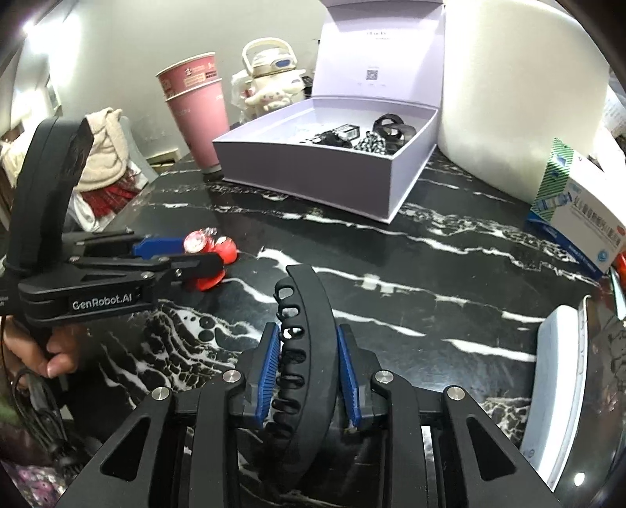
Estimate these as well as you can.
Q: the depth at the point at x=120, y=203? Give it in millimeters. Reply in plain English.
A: Looking through the camera, the point at x=120, y=203 is about 690 mm away.
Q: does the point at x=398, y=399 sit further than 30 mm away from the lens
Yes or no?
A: yes
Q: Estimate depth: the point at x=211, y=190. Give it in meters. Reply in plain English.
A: The point at x=211, y=190 sits 0.282 m from the camera.
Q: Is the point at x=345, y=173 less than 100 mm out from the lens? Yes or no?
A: no
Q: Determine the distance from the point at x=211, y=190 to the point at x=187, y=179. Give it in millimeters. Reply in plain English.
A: A string stretched from the point at x=211, y=190 to the point at x=187, y=179 would measure 91 mm.
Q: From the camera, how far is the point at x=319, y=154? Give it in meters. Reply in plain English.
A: The point at x=319, y=154 is at a depth of 0.182 m.
